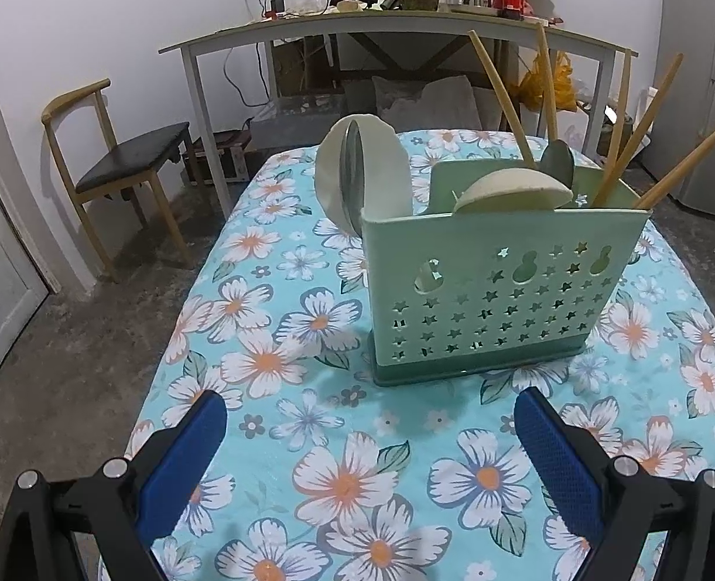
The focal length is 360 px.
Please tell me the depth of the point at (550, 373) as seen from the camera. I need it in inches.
about 9.8 inches

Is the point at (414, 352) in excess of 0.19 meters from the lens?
yep

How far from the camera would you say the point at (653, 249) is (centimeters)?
about 33.4 centimeters

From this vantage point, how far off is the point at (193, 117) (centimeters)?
about 158.2 centimeters

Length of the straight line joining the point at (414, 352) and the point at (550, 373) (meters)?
about 0.116 meters

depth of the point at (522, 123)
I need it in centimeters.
about 143.0 centimeters

